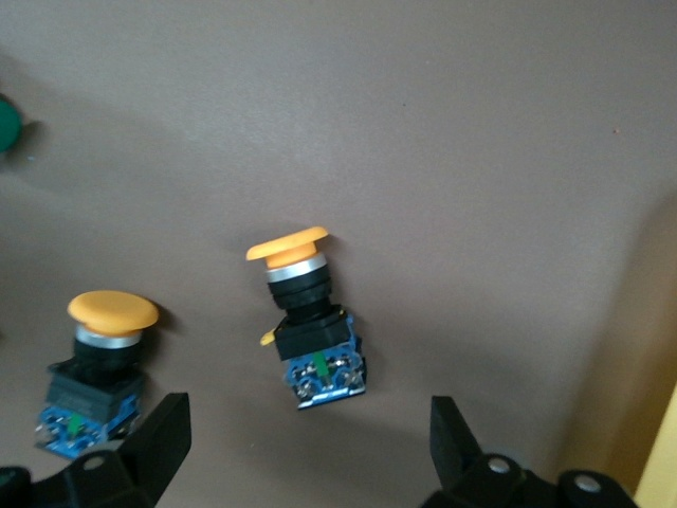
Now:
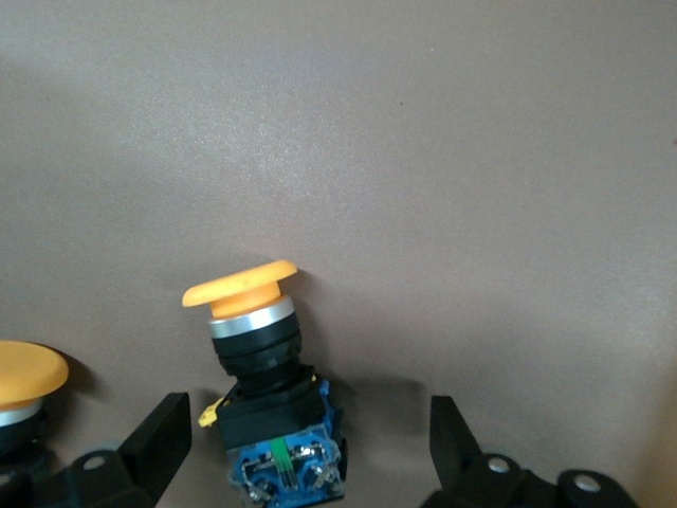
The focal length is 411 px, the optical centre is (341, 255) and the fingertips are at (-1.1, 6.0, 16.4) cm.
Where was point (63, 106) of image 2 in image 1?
[143, 111]
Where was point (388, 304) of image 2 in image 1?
[396, 258]
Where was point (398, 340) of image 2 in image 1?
[403, 285]
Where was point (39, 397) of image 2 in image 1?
[140, 329]
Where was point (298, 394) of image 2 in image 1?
[331, 321]
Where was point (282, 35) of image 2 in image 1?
[311, 52]
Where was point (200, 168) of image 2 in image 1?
[250, 158]
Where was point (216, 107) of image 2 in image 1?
[261, 110]
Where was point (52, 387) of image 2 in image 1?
[148, 323]
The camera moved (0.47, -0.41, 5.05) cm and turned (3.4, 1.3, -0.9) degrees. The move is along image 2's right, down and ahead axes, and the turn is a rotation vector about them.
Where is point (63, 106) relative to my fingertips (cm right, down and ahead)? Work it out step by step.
Same point in image 1: (143, 111)
Lens distortion: small
Without the rotation = (143, 111) rotated by (-3.4, -1.3, 0.9) degrees = (137, 133)
Shift in x = 137 - 63 = 74 px
Pixels from centre = 137 - 341 = -204 px
Depth = (focal length * move right - pixels from centre * move ahead) / shift = (411 * 0.47 - (-204) * 5.05) / 74 = (193.17 - (-1030.2)) / 74 = 1223.37 / 74 = 16.5 cm
Right of the camera: about -11.3 cm
Down from the camera: about -6.1 cm
Offset = (right, down, depth) - fingertips = (-11.3, -6.1, 16.5) - (-1.1, 6.0, 16.4) = (-10.2, -12.1, 0.1) cm
Would closing now pinch that exact spot? no
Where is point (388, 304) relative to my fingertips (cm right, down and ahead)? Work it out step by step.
Same point in image 1: (396, 258)
Lens distortion: small
Without the rotation = (396, 258) rotated by (-3.4, -1.3, 0.9) degrees = (386, 283)
Shift in y = 283 - 304 = -21 px
Pixels from centre = 283 - 255 = 28 px
Depth = (focal length * move down - pixels from centre * move ahead) / shift = (411 * (-0.41) - 28 * 5.05) / (-21) = (-168.51 - 141.4) / (-21) = -309.91 / (-21) = 14.8 cm
Right of the camera = (x - centre x) * depth / focal length = (388 - 341) * 14.8 / 411 = 1.7 cm
Down from the camera = (y - centre y) * depth / focal length = (304 - 255) * 14.8 / 411 = 1.8 cm
Offset = (right, down, depth) - fingertips = (1.7, 1.8, 14.8) - (-1.1, 6.0, 16.4) = (2.8, -4.2, -1.6) cm
Would closing now pinch that exact spot? no
